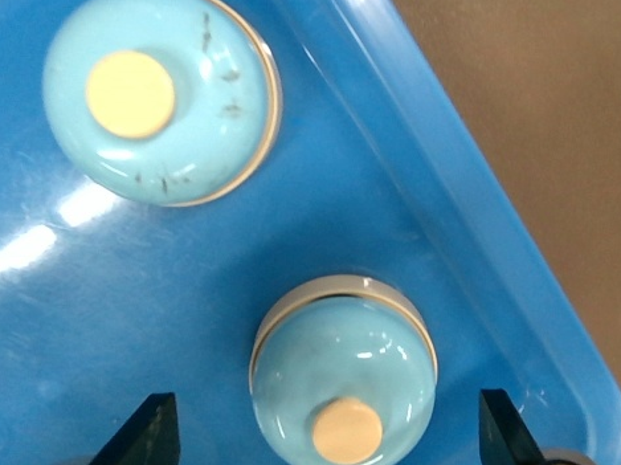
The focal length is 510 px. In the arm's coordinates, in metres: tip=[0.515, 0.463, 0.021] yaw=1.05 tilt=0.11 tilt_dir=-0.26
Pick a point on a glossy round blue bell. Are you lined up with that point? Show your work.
Glossy round blue bell: at (342, 363)
Going straight down, the gripper lands at: (327, 400)
Gap right in the image ≈ 0.005 m
Gap up in the image ≈ 0.019 m
Image right, in the arm's axes = (cos(yaw), sin(yaw)) = (cos(1.05), sin(1.05)) = (0.498, 0.867)
Image up, in the arm's axes = (-sin(yaw), cos(yaw)) = (-0.867, 0.498)
Move = gap right * image right + gap up * image up = 0.005 * (0.498, 0.867) + 0.019 * (-0.867, 0.498) = (-0.014, 0.014) m
New position = tip + move = (0.515, 0.463) + (-0.014, 0.014) = (0.501, 0.477) m
Length of the move = sqrt((-0.014)^2 + 0.014^2) = 0.01980 m
Lined up (within 0.02 m)? 0.01980 < 0.02, so yes
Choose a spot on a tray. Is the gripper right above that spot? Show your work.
Tray: at (84, 301)
Going straight down, the gripper lands at: (327, 400)
Gap right in the image ≈ -0.084 m
Gap up in the image ≈ 0.027 m
Image right, in the arm's axes = (cos(yaw), sin(yaw)) = (cos(1.05), sin(1.05)) = (0.498, 0.867)
Image up, in the arm's axes = (-sin(yaw), cos(yaw)) = (-0.867, 0.498)
Move = gap right * image right + gap up * image up = -0.084 * (0.498, 0.867) + 0.027 * (-0.867, 0.498) = (-0.065, -0.059) m
New position = tip + move = (0.515, 0.463) + (-0.065, -0.059) = (0.450, 0.404) m
Length of the move = sqrt((-0.065)^2 + (-0.059)^2) = 0.088 m
Lined up (within 0.02 m)? 0.088 >= 0.02, so no
